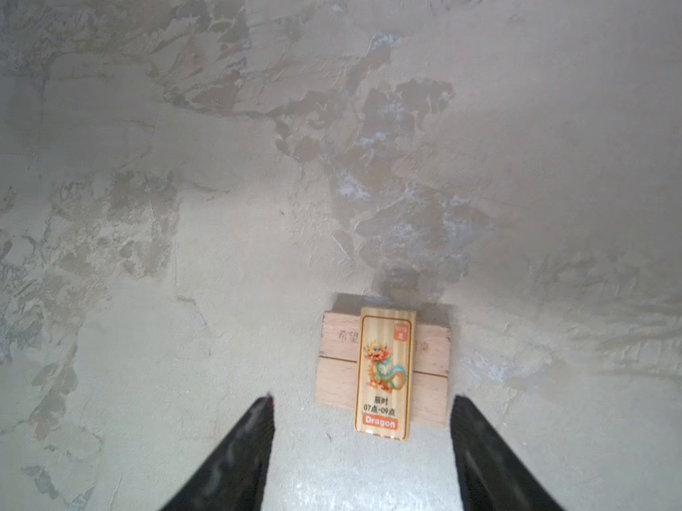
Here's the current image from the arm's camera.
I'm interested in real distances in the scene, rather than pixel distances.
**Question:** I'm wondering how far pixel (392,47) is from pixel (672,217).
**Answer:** 19.2 centimeters

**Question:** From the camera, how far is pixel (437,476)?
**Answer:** 17.3 centimeters

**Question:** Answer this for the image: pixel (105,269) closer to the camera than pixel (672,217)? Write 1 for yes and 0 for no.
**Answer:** 0

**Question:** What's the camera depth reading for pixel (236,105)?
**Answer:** 24.2 centimeters

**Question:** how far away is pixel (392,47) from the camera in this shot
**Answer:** 20.7 centimeters

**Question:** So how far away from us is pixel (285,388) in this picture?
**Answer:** 20.6 centimeters

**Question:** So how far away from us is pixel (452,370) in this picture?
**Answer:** 17.6 centimeters

